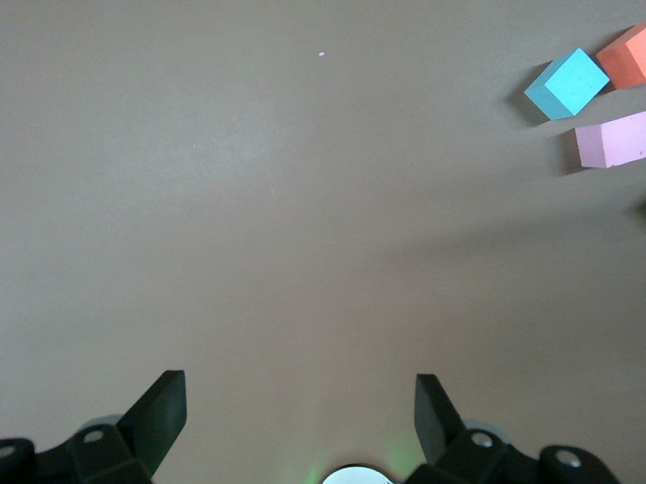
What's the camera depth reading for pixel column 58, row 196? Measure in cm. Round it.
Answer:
63
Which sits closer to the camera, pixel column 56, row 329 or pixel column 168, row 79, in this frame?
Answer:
pixel column 168, row 79
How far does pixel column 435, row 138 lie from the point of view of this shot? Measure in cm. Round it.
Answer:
58
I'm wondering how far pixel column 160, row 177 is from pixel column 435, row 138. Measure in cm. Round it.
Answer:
43
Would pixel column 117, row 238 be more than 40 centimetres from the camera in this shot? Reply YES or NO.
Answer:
YES.
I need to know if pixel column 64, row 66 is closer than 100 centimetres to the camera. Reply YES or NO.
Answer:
YES.
